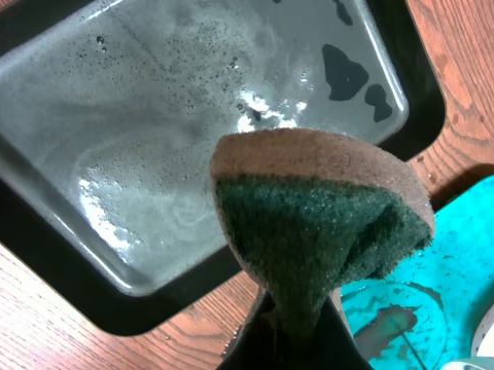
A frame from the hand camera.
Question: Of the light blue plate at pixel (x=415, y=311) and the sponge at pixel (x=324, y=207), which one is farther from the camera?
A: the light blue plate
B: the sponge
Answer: A: the light blue plate

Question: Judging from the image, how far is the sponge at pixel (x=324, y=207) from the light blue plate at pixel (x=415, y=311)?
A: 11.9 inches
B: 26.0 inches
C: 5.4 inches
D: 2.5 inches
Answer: A: 11.9 inches

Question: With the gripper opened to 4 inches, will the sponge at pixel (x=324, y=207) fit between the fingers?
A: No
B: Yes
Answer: B: Yes

